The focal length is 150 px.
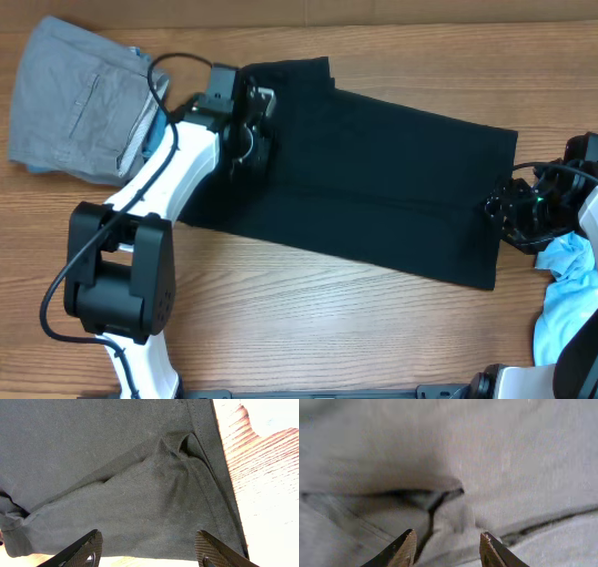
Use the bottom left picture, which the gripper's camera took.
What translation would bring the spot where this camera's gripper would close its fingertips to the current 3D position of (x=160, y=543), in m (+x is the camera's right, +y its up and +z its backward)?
(0.017, -0.050, -0.116)

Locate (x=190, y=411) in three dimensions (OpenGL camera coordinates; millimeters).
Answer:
(36, 59, -127)

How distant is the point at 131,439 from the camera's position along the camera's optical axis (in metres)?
0.16

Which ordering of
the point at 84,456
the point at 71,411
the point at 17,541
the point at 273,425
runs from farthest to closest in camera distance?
1. the point at 17,541
2. the point at 84,456
3. the point at 71,411
4. the point at 273,425

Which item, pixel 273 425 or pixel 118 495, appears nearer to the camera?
pixel 273 425

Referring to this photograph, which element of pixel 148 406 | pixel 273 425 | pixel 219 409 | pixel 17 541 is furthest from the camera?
pixel 17 541

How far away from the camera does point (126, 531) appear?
228 mm

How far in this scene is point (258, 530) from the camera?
14.8 cm

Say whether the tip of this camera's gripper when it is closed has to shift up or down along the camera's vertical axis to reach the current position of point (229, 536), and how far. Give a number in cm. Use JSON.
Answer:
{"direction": "down", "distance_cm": 2.1}

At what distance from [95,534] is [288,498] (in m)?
0.15

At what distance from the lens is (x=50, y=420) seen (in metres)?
0.19

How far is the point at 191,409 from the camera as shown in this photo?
0.13 meters

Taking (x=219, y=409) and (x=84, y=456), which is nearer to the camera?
(x=219, y=409)

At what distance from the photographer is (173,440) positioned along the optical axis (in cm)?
14.3

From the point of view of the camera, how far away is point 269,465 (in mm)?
121

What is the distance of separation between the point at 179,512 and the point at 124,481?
0.249 ft

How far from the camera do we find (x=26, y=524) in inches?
14.38

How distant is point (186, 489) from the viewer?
0.16 m

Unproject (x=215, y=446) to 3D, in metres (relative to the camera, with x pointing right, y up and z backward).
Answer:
(0.058, 0.031, -0.131)

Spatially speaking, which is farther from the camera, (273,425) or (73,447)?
(73,447)

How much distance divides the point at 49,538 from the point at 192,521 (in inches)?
13.71

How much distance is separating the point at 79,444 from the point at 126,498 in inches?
3.56

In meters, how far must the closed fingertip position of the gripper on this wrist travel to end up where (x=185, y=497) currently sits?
0.08

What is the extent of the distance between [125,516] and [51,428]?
15.2 cm

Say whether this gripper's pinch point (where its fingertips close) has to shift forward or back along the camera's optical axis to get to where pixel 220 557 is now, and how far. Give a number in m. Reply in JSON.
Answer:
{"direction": "back", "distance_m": 0.031}

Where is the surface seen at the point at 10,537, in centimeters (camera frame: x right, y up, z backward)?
(-38.7, -15.4, -42.2)

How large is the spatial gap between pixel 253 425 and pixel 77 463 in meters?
0.20
